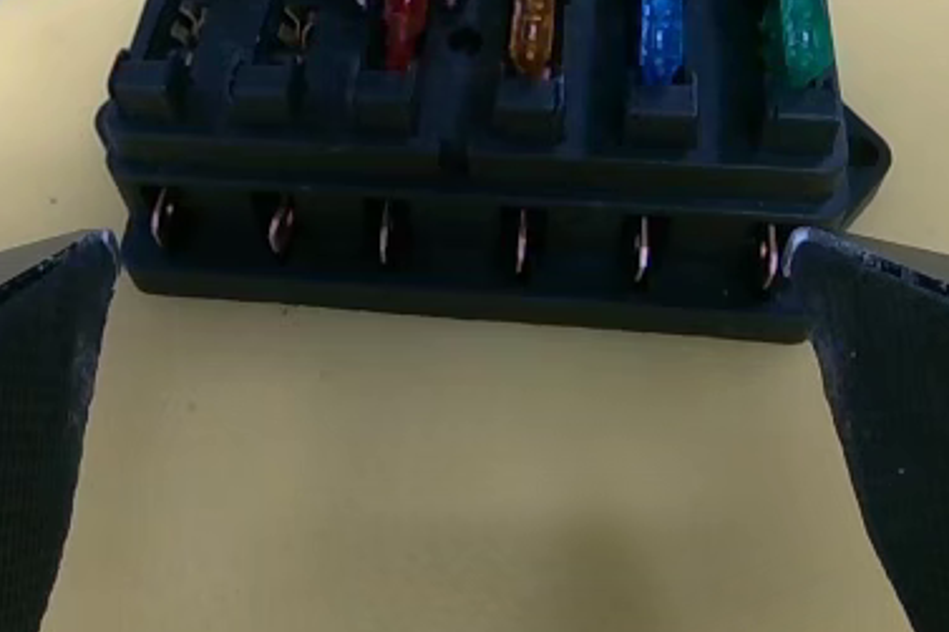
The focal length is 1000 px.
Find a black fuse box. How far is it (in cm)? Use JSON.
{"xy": [290, 172], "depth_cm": 12.7}
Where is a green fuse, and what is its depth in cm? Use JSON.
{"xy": [804, 11], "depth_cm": 12.0}
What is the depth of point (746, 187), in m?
0.118
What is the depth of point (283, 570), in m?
0.120
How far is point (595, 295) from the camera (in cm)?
12.9
